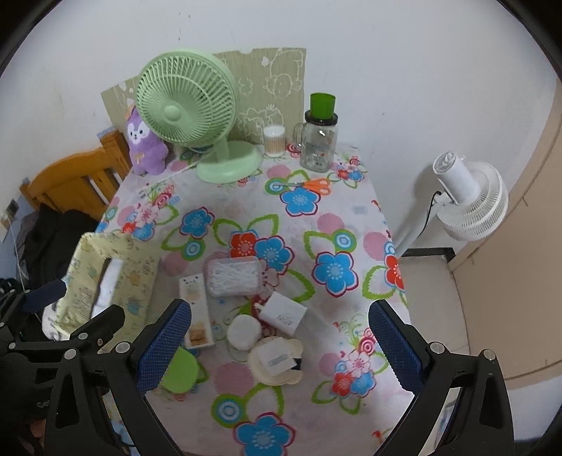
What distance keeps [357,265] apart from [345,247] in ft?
0.131

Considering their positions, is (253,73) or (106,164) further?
(106,164)

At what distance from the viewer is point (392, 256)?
370 mm

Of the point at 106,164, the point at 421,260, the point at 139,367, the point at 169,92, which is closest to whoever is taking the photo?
the point at 139,367

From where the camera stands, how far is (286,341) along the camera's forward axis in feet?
0.954

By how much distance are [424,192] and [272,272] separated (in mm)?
740

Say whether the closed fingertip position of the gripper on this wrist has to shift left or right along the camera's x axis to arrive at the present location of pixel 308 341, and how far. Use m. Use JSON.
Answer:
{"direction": "right", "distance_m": 0.042}

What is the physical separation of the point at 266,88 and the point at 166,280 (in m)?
0.501

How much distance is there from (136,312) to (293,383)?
26.8 cm

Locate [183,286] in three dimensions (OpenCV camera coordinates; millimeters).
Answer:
(-159, 76, 328)

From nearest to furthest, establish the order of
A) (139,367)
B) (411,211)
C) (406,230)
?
(139,367) < (411,211) < (406,230)

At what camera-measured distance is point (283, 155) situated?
0.547m

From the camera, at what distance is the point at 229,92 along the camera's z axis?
0.940ft

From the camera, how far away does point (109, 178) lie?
1.993ft

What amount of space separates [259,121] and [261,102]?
0.191 ft

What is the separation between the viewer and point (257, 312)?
32.3 centimetres

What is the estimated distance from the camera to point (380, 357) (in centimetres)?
27.1

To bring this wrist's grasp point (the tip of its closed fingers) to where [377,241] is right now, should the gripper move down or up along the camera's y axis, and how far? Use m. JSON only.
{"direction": "up", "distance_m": 0.033}

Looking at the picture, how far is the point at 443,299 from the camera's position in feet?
3.335

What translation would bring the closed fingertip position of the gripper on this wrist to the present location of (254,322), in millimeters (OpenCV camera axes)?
(-38, 84, 170)

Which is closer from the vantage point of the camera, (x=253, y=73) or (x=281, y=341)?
(x=281, y=341)

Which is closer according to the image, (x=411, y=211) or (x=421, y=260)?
(x=411, y=211)

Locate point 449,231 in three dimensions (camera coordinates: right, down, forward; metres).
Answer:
(0.546, -0.029, 0.536)

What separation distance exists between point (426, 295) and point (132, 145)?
153.6 centimetres

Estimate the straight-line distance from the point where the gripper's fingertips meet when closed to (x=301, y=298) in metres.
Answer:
0.215

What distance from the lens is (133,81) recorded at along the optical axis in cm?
37.1

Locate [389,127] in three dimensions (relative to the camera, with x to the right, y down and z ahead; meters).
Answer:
(0.326, -0.337, 0.519)
